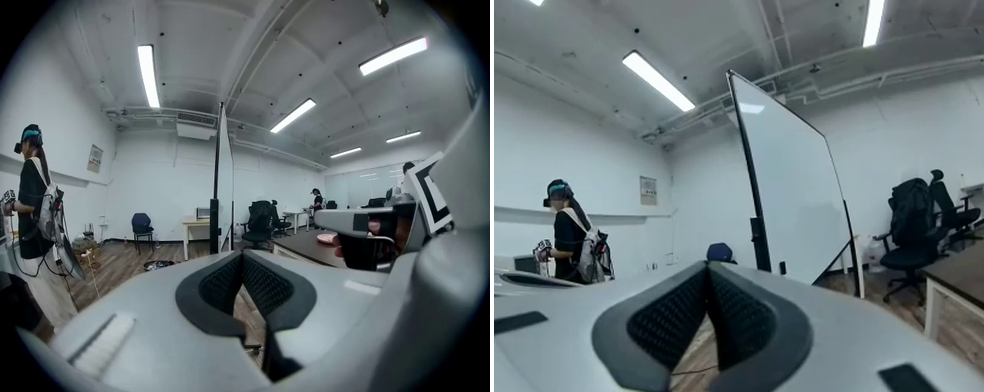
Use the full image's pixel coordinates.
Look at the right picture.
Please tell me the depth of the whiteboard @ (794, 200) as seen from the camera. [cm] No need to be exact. Maybe 74 cm.
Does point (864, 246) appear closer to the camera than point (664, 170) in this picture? yes
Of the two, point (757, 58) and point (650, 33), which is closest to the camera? Closer: point (650, 33)
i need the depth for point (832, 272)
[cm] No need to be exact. That's 290 cm.
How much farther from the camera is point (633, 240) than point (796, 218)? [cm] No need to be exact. Looks like 222 cm.
